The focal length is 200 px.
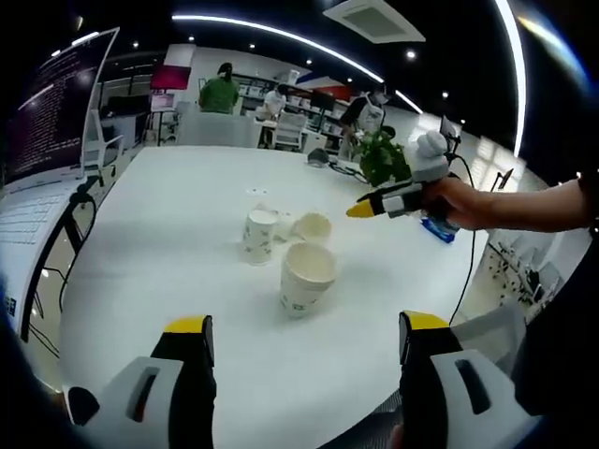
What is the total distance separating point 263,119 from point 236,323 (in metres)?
3.328

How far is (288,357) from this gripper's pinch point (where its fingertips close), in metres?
0.161

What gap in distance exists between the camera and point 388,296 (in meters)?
0.364

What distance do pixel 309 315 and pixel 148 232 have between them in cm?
36.4

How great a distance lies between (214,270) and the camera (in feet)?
1.018

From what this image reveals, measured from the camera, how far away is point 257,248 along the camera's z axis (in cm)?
33.6

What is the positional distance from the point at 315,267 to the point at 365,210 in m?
0.138

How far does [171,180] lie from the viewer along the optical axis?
0.528 m

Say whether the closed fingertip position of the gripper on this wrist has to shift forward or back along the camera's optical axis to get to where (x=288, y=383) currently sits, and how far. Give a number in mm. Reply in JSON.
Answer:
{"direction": "forward", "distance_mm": 64}

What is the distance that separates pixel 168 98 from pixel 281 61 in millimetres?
3342

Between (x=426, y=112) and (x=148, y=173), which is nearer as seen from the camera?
(x=148, y=173)

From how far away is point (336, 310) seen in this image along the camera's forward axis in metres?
0.311

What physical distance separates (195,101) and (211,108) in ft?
8.411

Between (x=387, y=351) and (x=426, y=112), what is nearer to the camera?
(x=387, y=351)

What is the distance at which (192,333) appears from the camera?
7.4 centimetres

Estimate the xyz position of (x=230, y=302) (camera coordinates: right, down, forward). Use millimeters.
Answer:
(-112, 118, 270)

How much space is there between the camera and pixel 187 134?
0.850 m

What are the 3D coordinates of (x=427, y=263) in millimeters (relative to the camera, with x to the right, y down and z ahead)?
(376, 119, 516)

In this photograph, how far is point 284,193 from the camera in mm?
646

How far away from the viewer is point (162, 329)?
0.623 feet

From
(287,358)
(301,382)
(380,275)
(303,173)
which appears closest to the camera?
(301,382)

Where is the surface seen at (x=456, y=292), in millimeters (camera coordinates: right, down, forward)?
(438, 195, 423)

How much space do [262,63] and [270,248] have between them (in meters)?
5.113

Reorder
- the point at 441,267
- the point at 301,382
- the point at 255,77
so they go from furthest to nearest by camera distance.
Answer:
the point at 255,77, the point at 441,267, the point at 301,382

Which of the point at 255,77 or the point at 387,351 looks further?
the point at 255,77

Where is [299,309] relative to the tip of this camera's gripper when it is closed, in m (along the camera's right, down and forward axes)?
(-0.005, 0.068, 0.135)

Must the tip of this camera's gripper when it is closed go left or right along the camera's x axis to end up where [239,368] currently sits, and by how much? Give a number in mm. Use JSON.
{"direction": "left", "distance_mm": 79}
